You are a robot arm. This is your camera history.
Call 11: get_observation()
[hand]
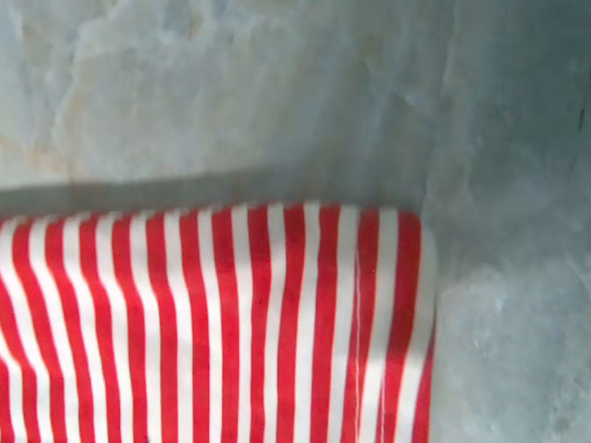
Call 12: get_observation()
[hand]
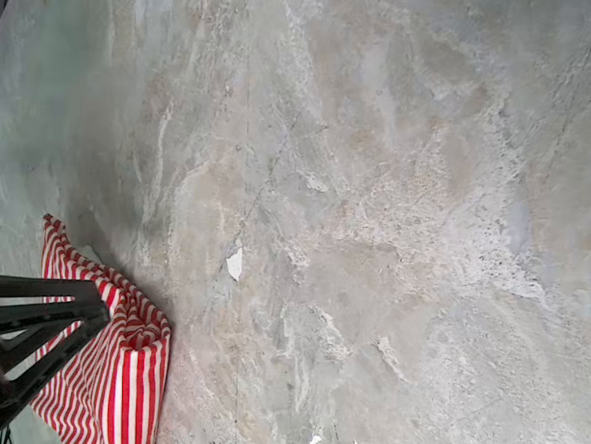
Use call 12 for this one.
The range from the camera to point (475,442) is 195 millimetres.
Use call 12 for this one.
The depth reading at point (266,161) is 275 millimetres.
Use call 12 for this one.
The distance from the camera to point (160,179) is 355 millimetres.
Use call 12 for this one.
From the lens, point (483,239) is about 186 millimetres away.
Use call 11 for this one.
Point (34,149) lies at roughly 118 millimetres from the camera.
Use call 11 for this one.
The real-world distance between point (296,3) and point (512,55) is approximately 52 millimetres.
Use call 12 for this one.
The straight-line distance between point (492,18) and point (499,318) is 112 millimetres.
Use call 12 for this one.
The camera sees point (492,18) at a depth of 178 millimetres.
